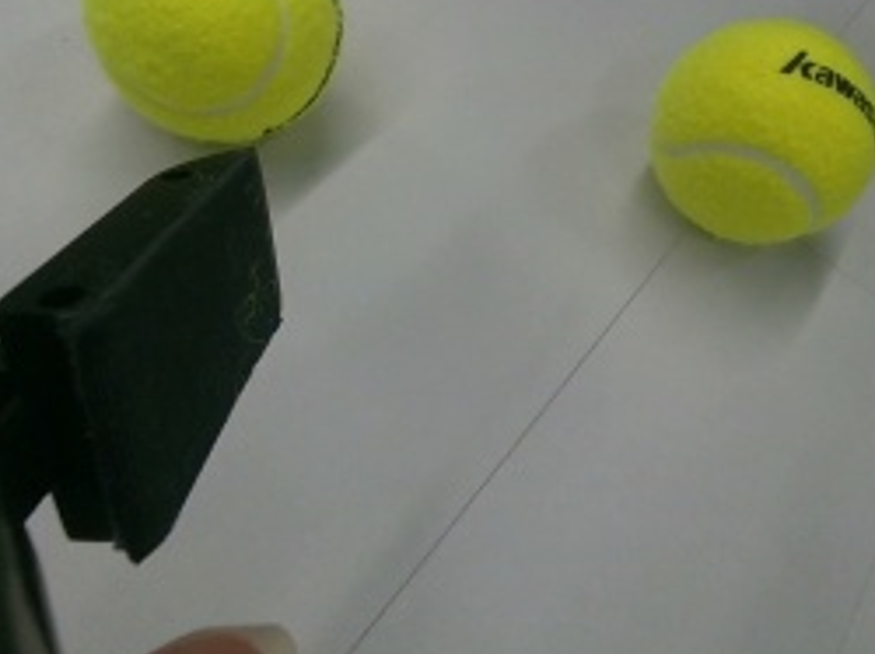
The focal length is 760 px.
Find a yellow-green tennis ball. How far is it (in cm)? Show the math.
Pixel: (768, 131)
Opposite edges: (766, 22), (766, 243)
Apparent size = 243 - 22 = 221 px
Actual size ≈ 6.2 cm
Distance = focal length * actual size / apparent size = 760 * 6.2 / 221 = 21.3 cm
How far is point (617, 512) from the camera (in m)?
0.191
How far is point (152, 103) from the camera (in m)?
0.194
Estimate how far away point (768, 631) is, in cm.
18.2
